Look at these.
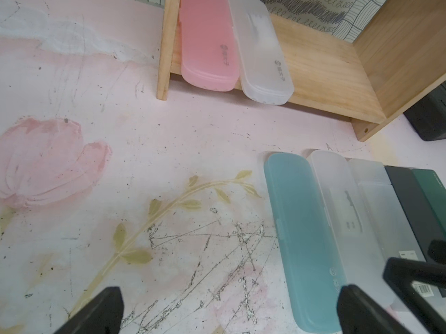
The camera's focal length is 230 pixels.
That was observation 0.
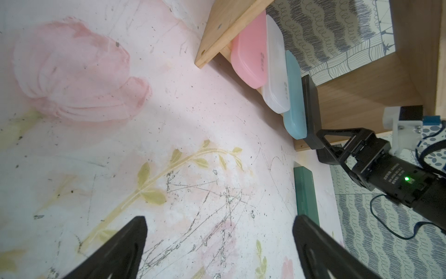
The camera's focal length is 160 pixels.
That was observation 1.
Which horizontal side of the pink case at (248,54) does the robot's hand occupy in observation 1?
Left.
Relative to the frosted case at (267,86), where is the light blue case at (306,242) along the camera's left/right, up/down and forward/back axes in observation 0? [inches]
1.9 in to the right, 7.5 in down and 0.3 in back.
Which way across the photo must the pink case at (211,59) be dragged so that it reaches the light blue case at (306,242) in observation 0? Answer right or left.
Right.
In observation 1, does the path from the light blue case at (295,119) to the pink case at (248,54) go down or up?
Up.
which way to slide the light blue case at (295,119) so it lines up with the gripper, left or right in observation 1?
Left.
